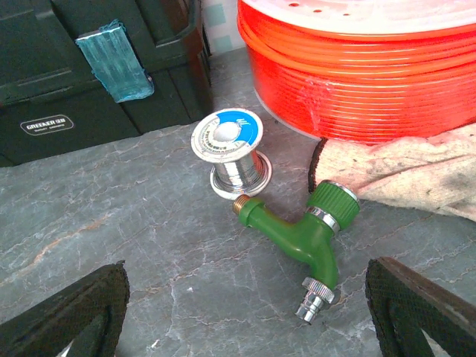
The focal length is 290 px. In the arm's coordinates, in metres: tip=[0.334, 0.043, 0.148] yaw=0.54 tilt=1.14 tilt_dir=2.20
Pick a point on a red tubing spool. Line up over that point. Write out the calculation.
Red tubing spool: at (369, 89)
Where the gripper would land: (278, 344)
Offset right in the picture ~ 0.093 m
Offset up in the picture ~ 0.166 m
Picture right, in the arm's axes = (cos(yaw), sin(yaw)) = (cos(0.54), sin(0.54)) = (0.858, 0.514)
Picture up, in the arm's axes = (-sin(yaw), cos(yaw)) = (-0.514, 0.858)
Move = offset right * picture right + offset up * picture up = 0.093 * (0.858, 0.514) + 0.166 * (-0.514, 0.858) = (-0.006, 0.190) m
Target = tip + move = (0.334, 0.043) + (-0.006, 0.190) = (0.328, 0.233) m
Length of the move = sqrt((-0.006)**2 + 0.190**2) = 0.190 m
Lined up before the move (within 0.02 m)? 0.190 >= 0.02, so no
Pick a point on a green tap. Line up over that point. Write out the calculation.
Green tap: at (332, 204)
Where the gripper would land: (278, 344)
Offset right in the picture ~ 0.052 m
Offset up in the picture ~ 0.087 m
Picture right, in the arm's axes = (cos(yaw), sin(yaw)) = (cos(0.54), sin(0.54)) = (0.858, 0.514)
Picture up, in the arm's axes = (-sin(yaw), cos(yaw)) = (-0.514, 0.858)
Move = offset right * picture right + offset up * picture up = 0.052 * (0.858, 0.514) + 0.087 * (-0.514, 0.858) = (0.000, 0.101) m
Target = tip + move = (0.334, 0.043) + (0.000, 0.101) = (0.334, 0.144) m
Length of the move = sqrt(0.000**2 + 0.101**2) = 0.101 m
Lined up before the move (within 0.02 m)? 0.101 >= 0.02, so no
